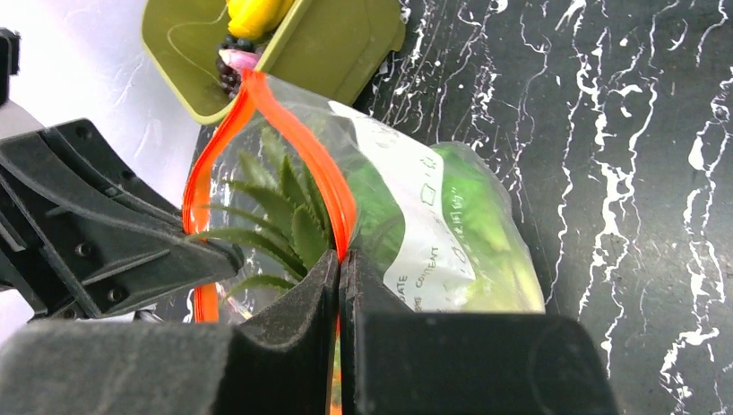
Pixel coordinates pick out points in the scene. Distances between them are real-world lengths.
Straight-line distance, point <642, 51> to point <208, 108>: 47.0 cm.
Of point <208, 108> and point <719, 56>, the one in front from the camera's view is point <719, 56>.
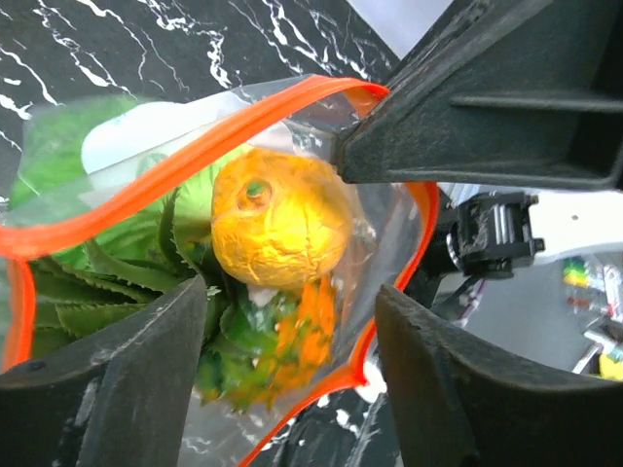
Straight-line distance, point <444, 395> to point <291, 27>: 51.9 cm.
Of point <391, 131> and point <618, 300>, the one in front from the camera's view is point <391, 131>.
